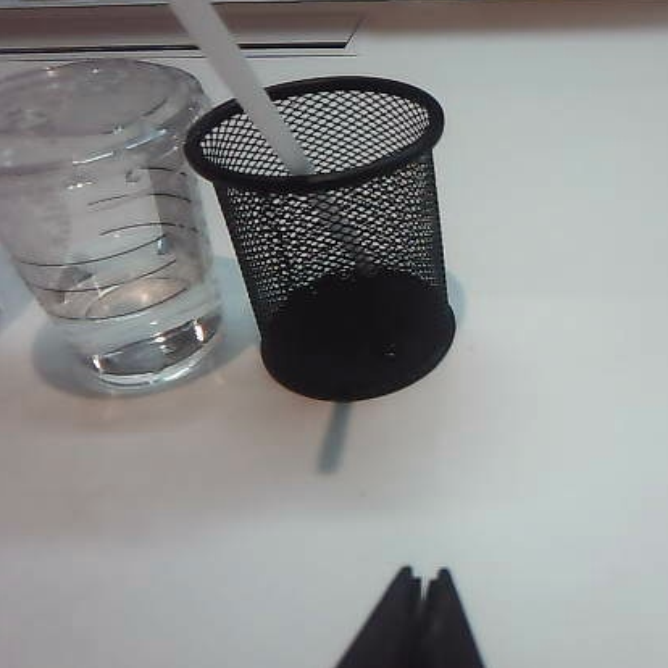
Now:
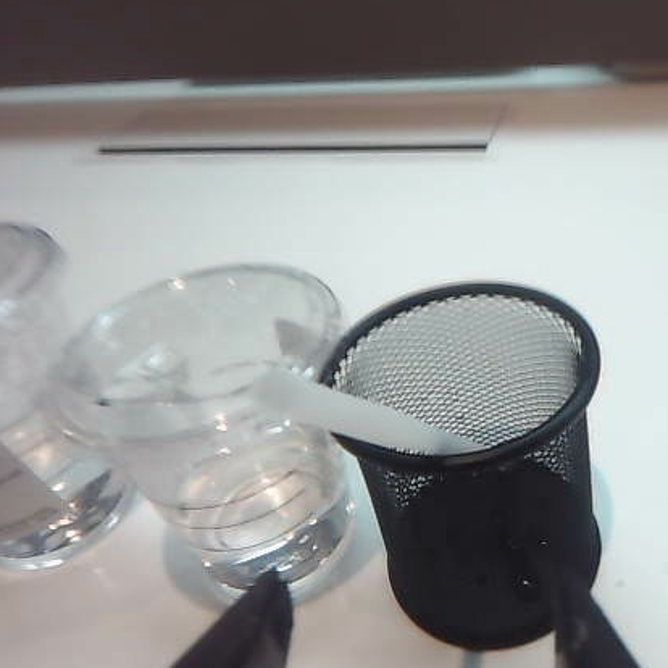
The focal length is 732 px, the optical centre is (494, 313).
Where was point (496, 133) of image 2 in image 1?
[355, 34]
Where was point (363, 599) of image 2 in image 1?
[237, 377]
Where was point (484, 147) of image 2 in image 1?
[344, 45]
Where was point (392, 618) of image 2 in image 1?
[264, 387]
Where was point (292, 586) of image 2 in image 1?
[166, 370]
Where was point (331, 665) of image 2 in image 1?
[209, 424]
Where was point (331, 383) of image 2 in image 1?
[196, 144]
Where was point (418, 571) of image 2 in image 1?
[288, 327]
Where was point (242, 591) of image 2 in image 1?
[117, 372]
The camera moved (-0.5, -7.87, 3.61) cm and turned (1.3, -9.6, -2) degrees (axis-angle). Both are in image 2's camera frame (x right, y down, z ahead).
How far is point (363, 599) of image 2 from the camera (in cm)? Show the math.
In image 1: (237, 377)
Lens distortion: small
With the camera's turn undone = (237, 377) rotated by (-1.3, 9.6, 2) degrees = (366, 384)
Parallax in y = 384 - 599 = -215 px
Pixels from centre = 384 - 313 = 71 px
Depth = (focal length · move down - pixels from centre · move ahead) / parallax = (732 · (-7.87) - 71 · 3.61) / (-215) = (-5760.84 - 256.31) / (-215) = -6017.15 / (-215) = 28.0 cm
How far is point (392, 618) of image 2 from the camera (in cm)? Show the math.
In image 1: (264, 387)
Lens distortion: small
With the camera's turn undone = (264, 387) rotated by (-1.3, 9.6, 2) degrees = (390, 395)
Parallax in y = 395 - 618 = -223 px
Pixels from centre = 395 - 313 = 82 px
Depth = (focal length · move down - pixels from centre · move ahead) / parallax = (732 · (-7.87) - 82 · 3.61) / (-223) = (-5760.84 - 296.02) / (-223) = -6056.86 / (-223) = 27.2 cm
